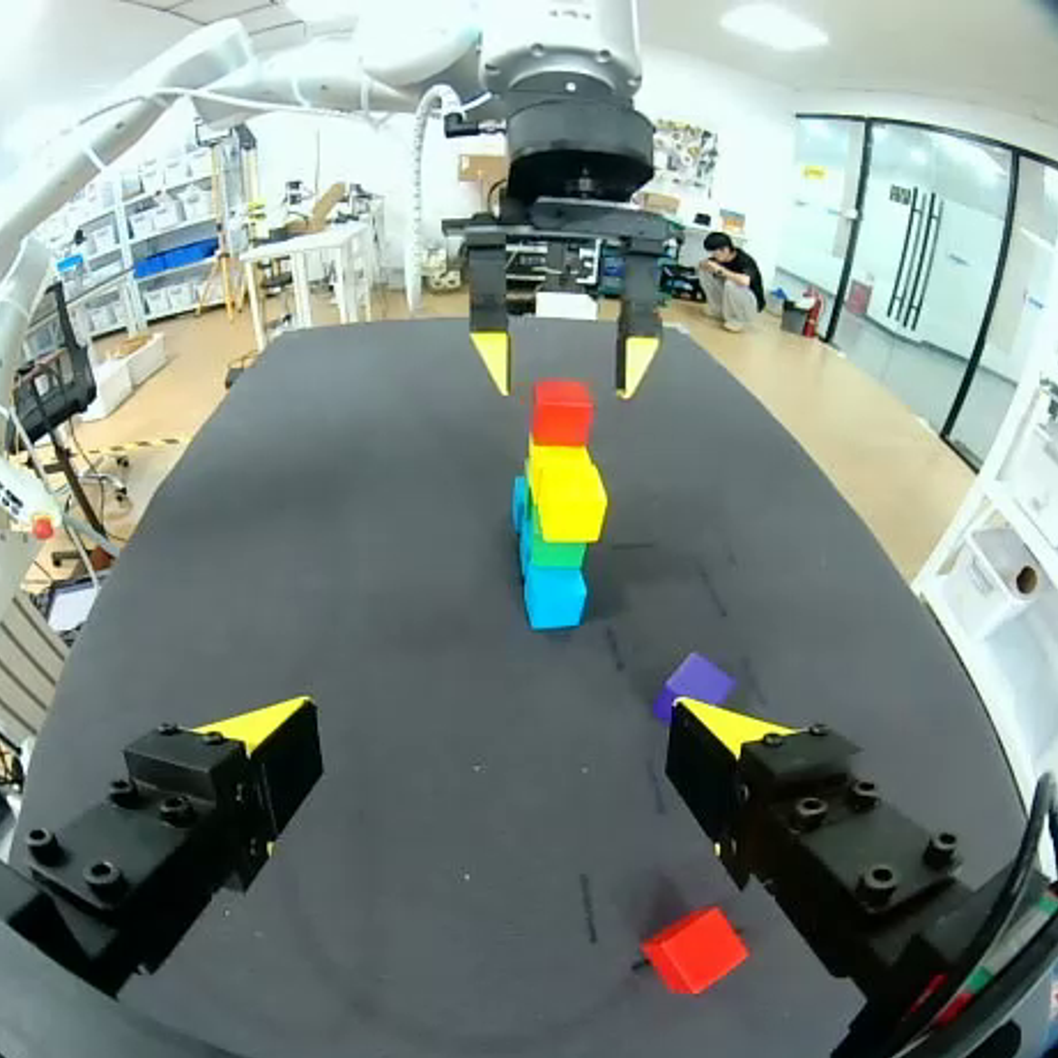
1. If someone blew on the purple cube at pixel (x=698, y=679) from the side facing the middle of the photo, which way would it drift in the image, right or left?
right
2. After a quarter turn clockwise of the image, which of the purple cube at pixel (x=698, y=679) or the yellow cube at pixel (x=571, y=500) lies closer to the right edge?
the yellow cube
